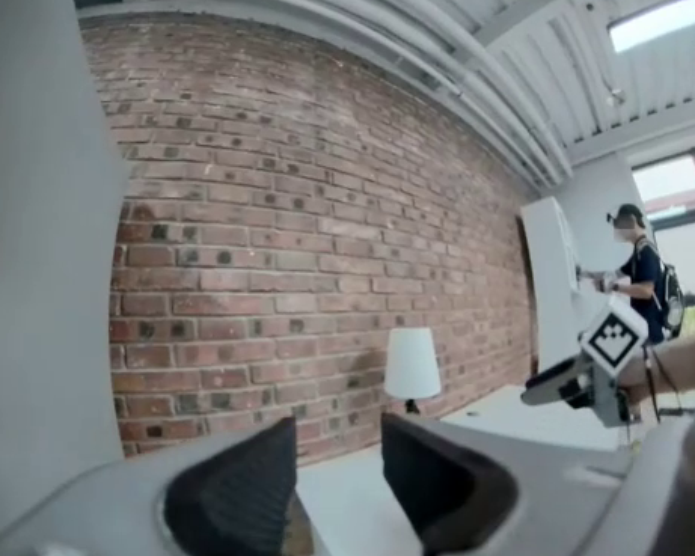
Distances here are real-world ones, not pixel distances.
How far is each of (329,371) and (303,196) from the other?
1.671 feet

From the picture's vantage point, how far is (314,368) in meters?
0.571

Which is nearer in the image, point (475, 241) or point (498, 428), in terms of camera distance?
point (498, 428)

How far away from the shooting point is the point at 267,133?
2.069 ft

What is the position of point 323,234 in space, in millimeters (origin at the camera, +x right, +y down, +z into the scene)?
(-69, -129, 662)

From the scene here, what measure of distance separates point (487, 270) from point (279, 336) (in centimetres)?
109.8

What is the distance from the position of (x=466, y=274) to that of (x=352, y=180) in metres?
0.665

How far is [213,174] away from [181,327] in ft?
1.332

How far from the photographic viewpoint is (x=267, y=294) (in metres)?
0.548

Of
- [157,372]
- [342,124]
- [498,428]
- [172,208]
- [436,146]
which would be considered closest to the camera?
[157,372]

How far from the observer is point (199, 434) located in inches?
15.43

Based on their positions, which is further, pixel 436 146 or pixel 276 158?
pixel 436 146

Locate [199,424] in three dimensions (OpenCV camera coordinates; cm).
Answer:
(-34.0, 33.4, 39.8)

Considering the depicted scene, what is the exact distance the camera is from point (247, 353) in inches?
19.50

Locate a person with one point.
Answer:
(636, 279)

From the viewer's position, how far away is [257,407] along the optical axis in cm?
47.5

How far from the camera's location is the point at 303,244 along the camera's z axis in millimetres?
626

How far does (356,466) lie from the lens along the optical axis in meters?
0.497
